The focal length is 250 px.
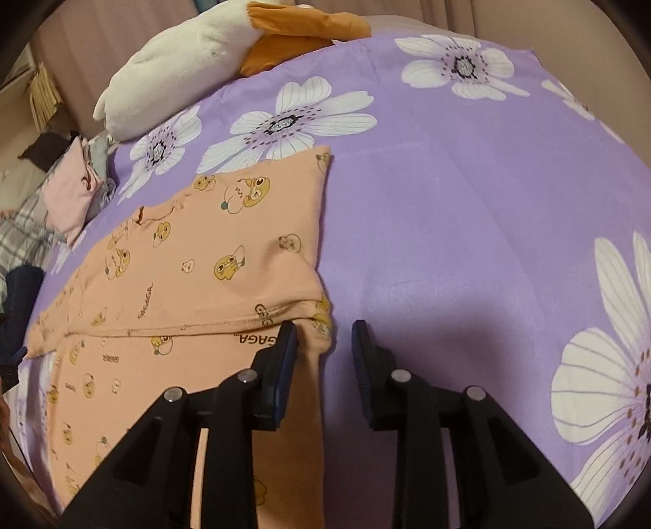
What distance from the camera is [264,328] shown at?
125mm

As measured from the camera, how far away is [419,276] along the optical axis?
0.121 metres

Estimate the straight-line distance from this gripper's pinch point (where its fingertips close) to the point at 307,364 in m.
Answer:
0.024

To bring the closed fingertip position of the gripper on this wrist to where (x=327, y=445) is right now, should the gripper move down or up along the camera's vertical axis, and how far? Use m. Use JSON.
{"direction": "down", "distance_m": 0.040}

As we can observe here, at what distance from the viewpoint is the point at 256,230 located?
16.2 cm

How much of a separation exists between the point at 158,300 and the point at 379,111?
0.940 ft

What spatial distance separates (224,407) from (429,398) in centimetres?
6.2

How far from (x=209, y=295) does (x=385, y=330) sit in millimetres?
107

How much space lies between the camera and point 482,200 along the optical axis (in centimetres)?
13.7

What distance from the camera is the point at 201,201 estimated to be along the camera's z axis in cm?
21.1

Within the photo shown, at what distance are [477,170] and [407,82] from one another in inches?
9.73

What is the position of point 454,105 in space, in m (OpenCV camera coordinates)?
(0.152, -0.193, 0.225)

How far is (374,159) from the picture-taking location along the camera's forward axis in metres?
0.187

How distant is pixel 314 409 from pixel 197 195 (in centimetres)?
22.1

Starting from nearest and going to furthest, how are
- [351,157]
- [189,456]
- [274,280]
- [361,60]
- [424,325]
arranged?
[189,456] → [424,325] → [274,280] → [351,157] → [361,60]

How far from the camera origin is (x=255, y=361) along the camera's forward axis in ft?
0.294

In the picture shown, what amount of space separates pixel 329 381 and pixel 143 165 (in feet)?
1.822

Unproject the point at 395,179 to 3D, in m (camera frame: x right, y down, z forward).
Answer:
(0.049, -0.063, 0.167)

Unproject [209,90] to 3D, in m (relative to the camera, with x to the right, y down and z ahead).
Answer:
(-0.226, -0.338, 0.354)

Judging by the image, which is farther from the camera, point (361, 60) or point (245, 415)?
point (361, 60)

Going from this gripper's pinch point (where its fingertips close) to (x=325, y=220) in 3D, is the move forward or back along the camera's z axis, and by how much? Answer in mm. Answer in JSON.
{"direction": "forward", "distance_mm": 31}

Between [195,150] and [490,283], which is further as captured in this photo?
[195,150]

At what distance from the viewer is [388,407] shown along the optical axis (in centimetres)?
6.8

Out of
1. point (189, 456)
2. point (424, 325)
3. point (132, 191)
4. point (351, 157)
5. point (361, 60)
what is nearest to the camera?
point (189, 456)

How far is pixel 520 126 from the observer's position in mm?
179

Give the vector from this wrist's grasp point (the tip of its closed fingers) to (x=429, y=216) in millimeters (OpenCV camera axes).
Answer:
(60, -67, 11)

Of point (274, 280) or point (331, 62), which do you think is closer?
point (274, 280)
